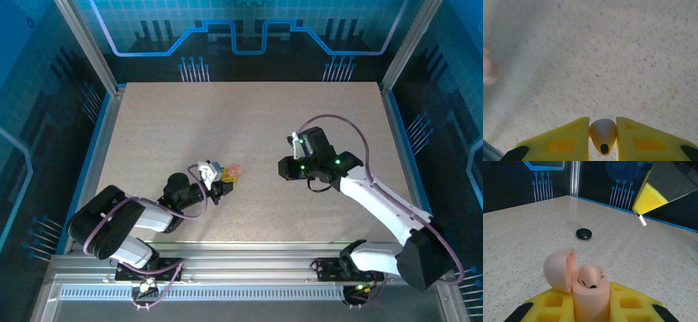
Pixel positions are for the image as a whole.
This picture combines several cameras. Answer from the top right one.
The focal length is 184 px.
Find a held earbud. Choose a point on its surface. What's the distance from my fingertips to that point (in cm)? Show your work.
Where the fingertips would meet: pixel (603, 126), depth: about 9.3 cm
Held earbud: pixel (603, 134), depth: about 8.2 cm
Forward = object depth - fingertip depth = 8.2 - 9.3 = -1.1 cm
Right of the fingertips: about 0.0 cm
Down from the fingertips: about -0.1 cm
Distance = sqrt(forward^2 + right^2 + down^2) = sqrt((-1.1)^2 + 0.0^2 + (-0.1)^2) = 1.1 cm
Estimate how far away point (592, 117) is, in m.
0.26
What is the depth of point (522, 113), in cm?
31.6
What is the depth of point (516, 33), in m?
0.34
